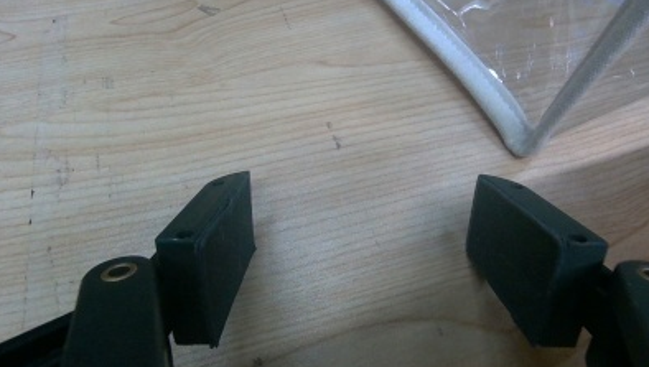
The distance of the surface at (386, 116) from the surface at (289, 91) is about 3.8 centimeters.
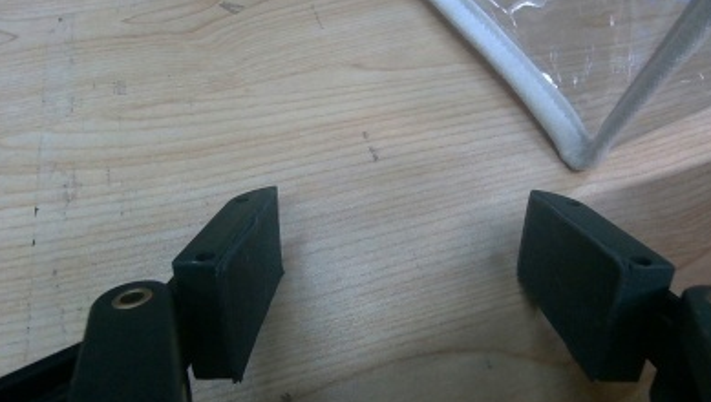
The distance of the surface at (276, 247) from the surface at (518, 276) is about 6.4 centimeters.
